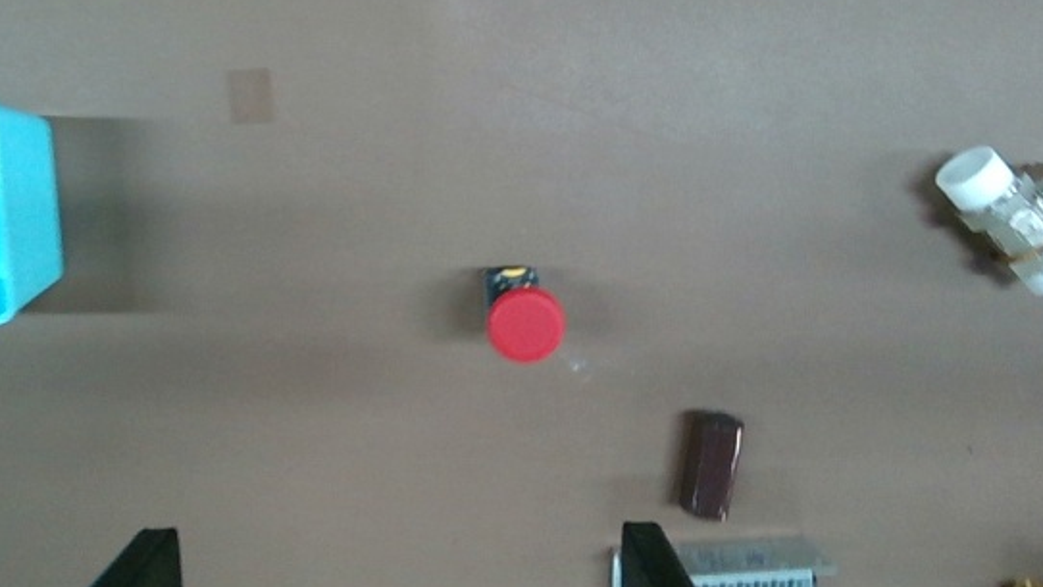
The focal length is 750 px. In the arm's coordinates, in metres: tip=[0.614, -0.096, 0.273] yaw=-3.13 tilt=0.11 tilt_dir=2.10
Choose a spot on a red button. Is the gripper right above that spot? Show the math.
Red button: pixel (526, 318)
Where the gripper would land: (410, 282)
Offset right in the picture: about 0.057 m
Offset up in the picture: about -0.005 m
Picture right, in the arm's axes = (cos(yaw), sin(yaw)) = (cos(-3.13), sin(-3.13)) = (-1.000, -0.012)
Picture up, in the arm's axes = (-sin(yaw), cos(yaw)) = (0.012, -1.000)
Move = offset right * picture right + offset up * picture up = 0.057 * (-1.000, -0.012) + (-0.005) * (0.012, -1.000) = (-0.057, 0.004) m
New position = tip + move = (0.614, -0.096) + (-0.057, 0.004) = (0.557, -0.092) m
Distance to move = sqrt((-0.057)^2 + 0.004^2) = 0.057 m
Lined up (within 0.02 m)? 0.057 >= 0.02, so no
